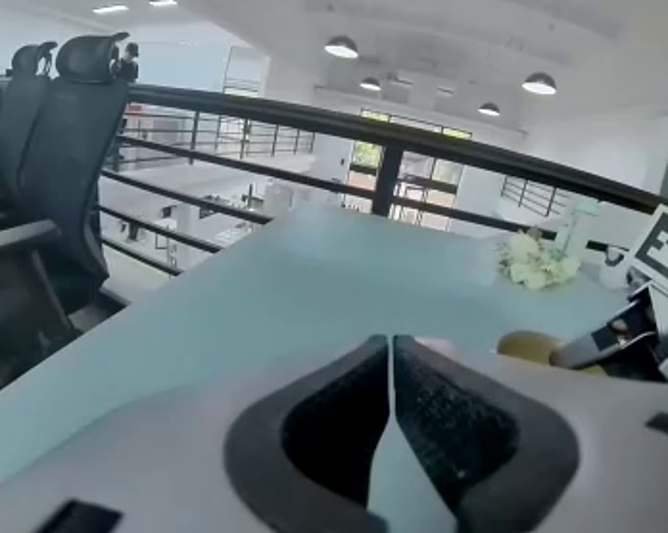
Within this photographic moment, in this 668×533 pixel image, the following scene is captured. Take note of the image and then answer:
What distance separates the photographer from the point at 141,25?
13.568 feet

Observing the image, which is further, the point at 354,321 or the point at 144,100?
the point at 144,100

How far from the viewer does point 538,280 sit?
18.60 inches

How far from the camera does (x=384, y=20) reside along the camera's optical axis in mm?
3842

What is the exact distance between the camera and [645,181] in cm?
223.8

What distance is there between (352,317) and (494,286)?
0.954ft

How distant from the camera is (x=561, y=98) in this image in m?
3.722

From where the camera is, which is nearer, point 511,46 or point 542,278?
point 542,278

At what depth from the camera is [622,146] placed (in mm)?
2544

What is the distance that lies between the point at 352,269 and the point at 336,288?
0.070 metres

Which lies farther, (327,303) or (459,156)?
(459,156)

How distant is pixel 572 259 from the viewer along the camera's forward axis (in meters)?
0.481

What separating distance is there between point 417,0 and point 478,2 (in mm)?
978

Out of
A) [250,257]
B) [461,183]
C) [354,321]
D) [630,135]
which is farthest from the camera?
[461,183]

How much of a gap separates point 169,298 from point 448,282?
1.334ft

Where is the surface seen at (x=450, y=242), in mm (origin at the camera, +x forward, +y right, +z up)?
(667, 280, 52)

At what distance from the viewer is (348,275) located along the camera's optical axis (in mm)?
454

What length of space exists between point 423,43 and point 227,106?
17.393 feet

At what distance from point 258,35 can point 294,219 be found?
516.4 centimetres

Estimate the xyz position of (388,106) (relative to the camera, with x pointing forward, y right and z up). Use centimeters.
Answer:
(583.4, 117.8, 363.3)

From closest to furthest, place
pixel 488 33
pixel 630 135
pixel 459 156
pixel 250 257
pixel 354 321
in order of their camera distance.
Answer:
pixel 354 321, pixel 250 257, pixel 459 156, pixel 630 135, pixel 488 33

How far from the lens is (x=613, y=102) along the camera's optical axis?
252.1 cm

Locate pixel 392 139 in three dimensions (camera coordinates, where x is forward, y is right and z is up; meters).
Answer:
(0.779, 0.166, 0.372)
